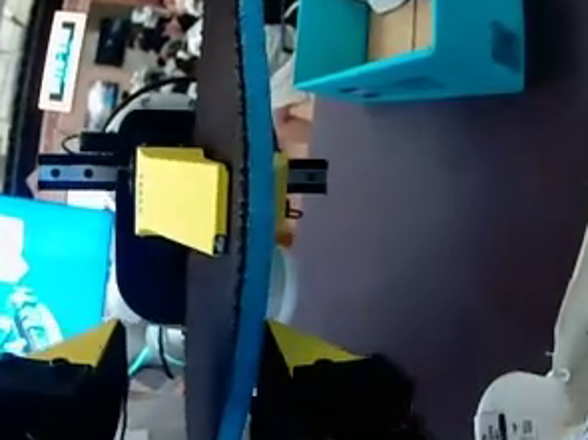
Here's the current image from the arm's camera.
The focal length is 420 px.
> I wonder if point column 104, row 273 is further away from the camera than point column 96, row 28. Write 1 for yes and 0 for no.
0
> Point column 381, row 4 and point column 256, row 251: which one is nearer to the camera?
Point column 256, row 251
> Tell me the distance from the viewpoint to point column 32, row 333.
About 1.28 meters
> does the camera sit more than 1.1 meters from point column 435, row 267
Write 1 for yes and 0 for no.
0
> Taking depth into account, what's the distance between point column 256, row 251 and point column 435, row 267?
About 0.49 meters
